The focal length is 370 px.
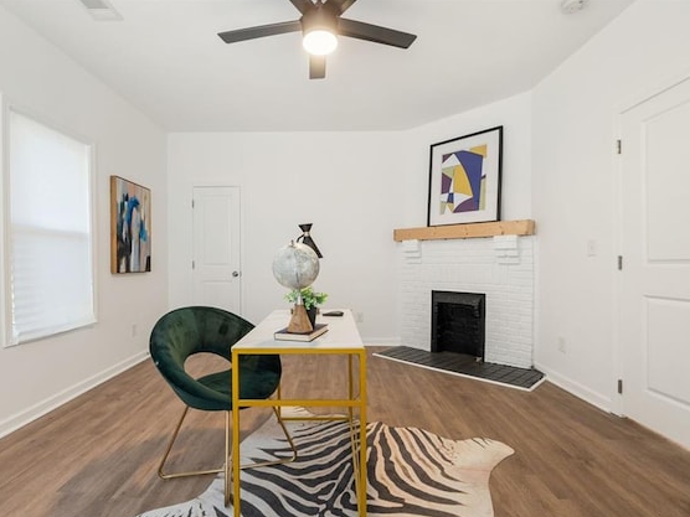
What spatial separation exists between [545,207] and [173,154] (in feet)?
13.9

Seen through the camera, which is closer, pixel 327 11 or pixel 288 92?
pixel 327 11

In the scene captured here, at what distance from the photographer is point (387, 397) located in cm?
286

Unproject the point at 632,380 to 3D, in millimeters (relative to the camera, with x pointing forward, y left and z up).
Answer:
(2450, -1852, -786)

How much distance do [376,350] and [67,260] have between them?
3154 mm

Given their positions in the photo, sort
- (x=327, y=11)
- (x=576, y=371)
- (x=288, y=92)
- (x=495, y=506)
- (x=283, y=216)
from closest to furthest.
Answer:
(x=495, y=506)
(x=327, y=11)
(x=576, y=371)
(x=288, y=92)
(x=283, y=216)

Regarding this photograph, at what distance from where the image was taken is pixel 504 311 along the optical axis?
3788mm

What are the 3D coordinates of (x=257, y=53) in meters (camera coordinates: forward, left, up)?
(2.84, 0.68, 1.59)

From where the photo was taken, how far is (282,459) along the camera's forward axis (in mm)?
1926

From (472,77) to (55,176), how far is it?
138 inches

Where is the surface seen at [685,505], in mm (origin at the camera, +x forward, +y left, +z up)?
(1626, -1452, -1055)

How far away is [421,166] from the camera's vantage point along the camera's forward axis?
14.7 feet

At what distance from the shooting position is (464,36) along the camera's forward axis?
267cm

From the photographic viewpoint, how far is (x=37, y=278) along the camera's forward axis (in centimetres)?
253

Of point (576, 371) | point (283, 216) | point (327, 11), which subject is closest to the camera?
point (327, 11)

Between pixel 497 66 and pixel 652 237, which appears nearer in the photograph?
pixel 652 237

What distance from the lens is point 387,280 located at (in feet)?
15.2

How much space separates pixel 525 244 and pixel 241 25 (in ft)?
10.2

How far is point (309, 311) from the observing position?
1.64 meters

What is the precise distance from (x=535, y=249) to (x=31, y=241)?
13.7 ft

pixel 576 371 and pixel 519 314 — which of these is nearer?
pixel 576 371

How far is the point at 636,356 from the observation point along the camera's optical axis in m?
2.43

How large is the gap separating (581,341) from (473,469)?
1662 mm
